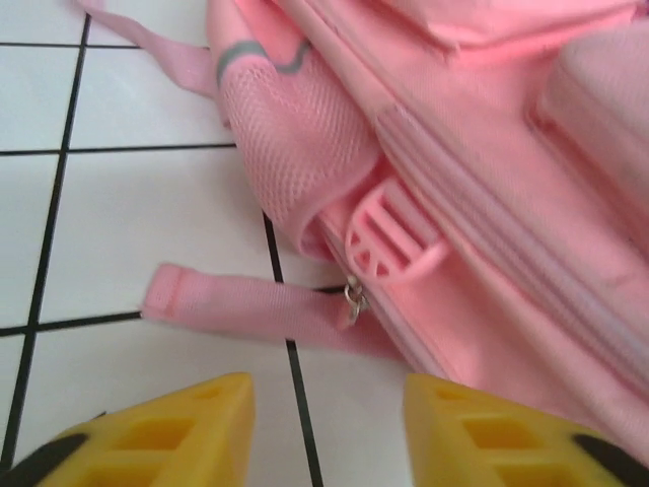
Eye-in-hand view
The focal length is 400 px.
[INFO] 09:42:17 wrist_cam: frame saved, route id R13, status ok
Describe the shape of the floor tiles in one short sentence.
The floor tiles are four-sided with straight edges.
Pick the farther one: the spot at 147,55 or the spot at 290,230.
spot at 147,55
Depth to the loose strap at pixel 233,309, please. Answer in cm. Digits only.
17
From the camera, how far is the spot at 504,371 (cm)? Digits only.
12
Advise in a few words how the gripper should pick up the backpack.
Grip a strap firmly and lift slowly.
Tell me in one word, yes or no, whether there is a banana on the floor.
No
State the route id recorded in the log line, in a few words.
Route id R13
